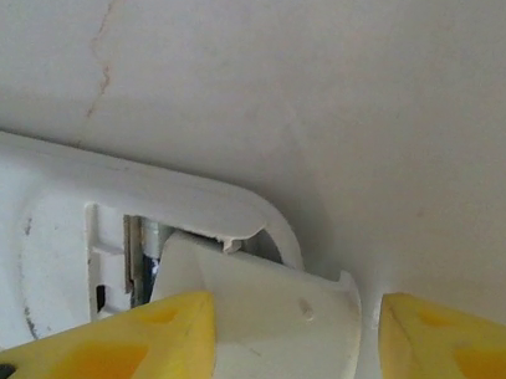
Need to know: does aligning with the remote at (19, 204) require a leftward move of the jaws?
yes
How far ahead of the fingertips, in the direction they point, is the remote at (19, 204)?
Still 1.8 cm.
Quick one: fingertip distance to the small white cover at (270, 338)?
Estimated at 0.7 cm.
